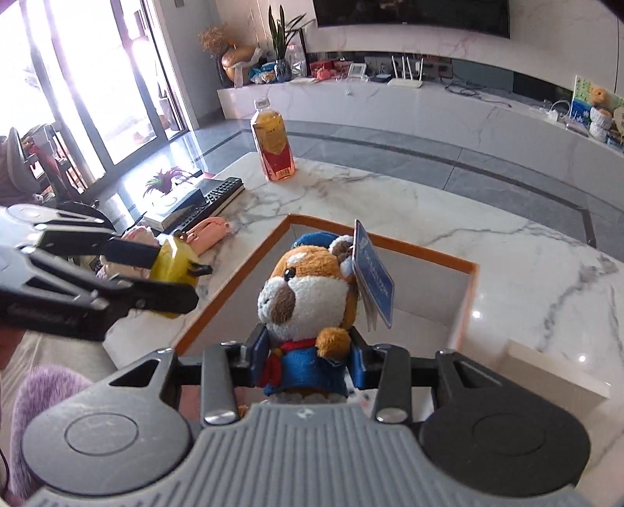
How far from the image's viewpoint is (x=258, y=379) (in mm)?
93

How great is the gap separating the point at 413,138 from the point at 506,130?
0.558m

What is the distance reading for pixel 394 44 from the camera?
1.365m

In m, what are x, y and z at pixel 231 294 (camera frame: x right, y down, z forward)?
(-0.075, 0.032, 0.272)

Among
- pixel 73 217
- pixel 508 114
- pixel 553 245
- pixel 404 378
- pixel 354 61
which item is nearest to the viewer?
pixel 404 378

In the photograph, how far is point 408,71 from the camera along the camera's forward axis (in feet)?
4.615

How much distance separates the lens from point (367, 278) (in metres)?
0.121

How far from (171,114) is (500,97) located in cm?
261.7

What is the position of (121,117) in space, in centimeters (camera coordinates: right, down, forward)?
(-160.0, -122.5, 189.2)

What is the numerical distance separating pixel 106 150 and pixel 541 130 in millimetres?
3043

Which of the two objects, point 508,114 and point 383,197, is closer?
point 383,197

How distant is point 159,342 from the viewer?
376mm

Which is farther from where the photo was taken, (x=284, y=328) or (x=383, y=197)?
(x=383, y=197)

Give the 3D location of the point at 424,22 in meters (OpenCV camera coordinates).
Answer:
(0.631, -1.310, 1.105)

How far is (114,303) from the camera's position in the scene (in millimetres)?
105

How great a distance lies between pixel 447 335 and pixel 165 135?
2776 mm

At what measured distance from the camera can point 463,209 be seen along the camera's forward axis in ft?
1.537

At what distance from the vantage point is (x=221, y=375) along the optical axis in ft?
0.239

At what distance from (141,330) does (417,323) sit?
40.1cm

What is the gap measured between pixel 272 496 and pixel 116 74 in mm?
2744

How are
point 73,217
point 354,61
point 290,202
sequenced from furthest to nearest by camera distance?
point 354,61
point 290,202
point 73,217

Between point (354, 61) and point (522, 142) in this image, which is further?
point (354, 61)

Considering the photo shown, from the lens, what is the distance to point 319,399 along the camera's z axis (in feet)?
0.324
